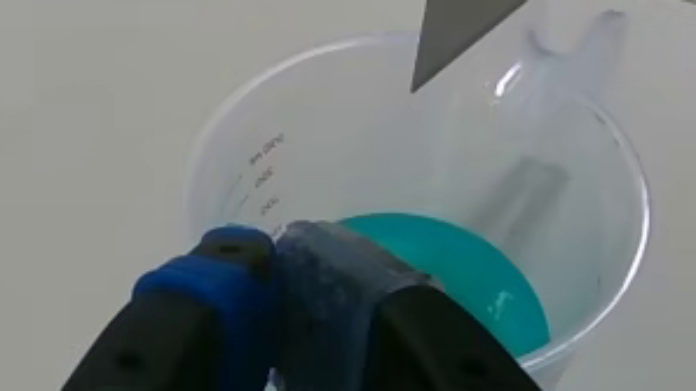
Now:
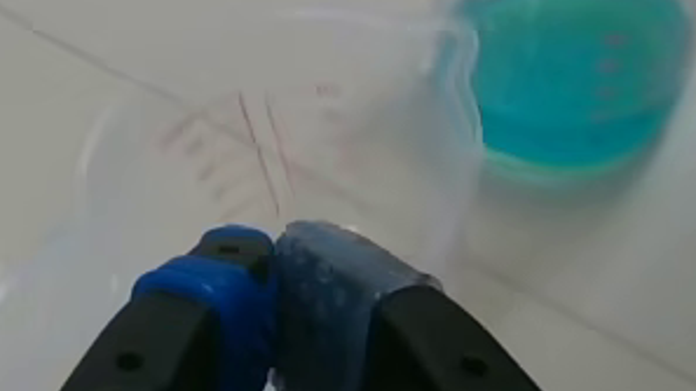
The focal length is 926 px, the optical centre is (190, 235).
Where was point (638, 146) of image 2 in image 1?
out of view
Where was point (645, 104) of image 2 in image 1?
out of view
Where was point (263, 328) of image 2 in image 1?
on the gripper
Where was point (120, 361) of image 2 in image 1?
on the gripper
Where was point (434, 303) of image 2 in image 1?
on the gripper
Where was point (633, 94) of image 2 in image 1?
out of view
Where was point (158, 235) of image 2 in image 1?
out of view
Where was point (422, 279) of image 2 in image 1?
on the gripper
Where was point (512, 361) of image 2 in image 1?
on the gripper
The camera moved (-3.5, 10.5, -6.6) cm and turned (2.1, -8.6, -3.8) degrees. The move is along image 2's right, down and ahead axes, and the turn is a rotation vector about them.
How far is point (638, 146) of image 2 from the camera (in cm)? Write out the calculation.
Same point in image 1: out of view, so can't triangulate
Depth: about 29.2 cm
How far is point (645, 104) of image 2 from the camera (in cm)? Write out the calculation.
Same point in image 1: out of view, so can't triangulate
Depth: about 28.3 cm
